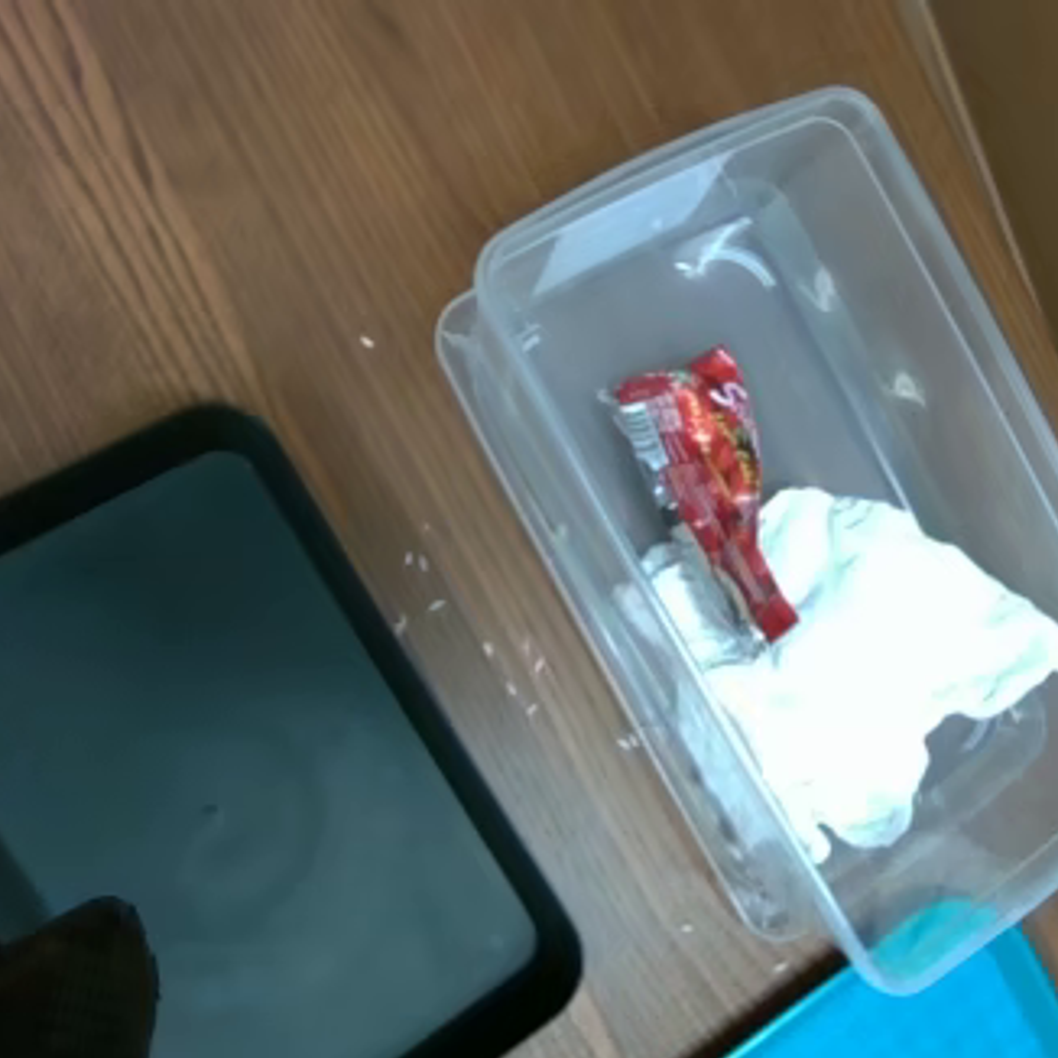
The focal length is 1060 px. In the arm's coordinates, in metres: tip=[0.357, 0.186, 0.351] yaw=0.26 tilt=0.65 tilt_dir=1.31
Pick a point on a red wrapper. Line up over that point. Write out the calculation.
Red wrapper: pixel (683, 407)
Where the gripper would land: (343, 749)
Gap right in the picture ~ 0.136 m
Gap up in the picture ~ 0.149 m
Picture right, in the arm's axes = (cos(yaw), sin(yaw)) = (cos(0.26), sin(0.26)) = (0.966, 0.257)
Picture up, in the arm's axes = (-sin(yaw), cos(yaw)) = (-0.257, 0.966)
Move = gap right * picture right + gap up * picture up = 0.136 * (0.966, 0.257) + 0.149 * (-0.257, 0.966) = (0.093, 0.179) m
Goal = tip + move = (0.357, 0.186) + (0.093, 0.179) = (0.450, 0.365) m
Distance to move = sqrt(0.093**2 + 0.179**2) = 0.202 m
Lined up to begin with (within 0.02 m)? 0.202 >= 0.02, so no
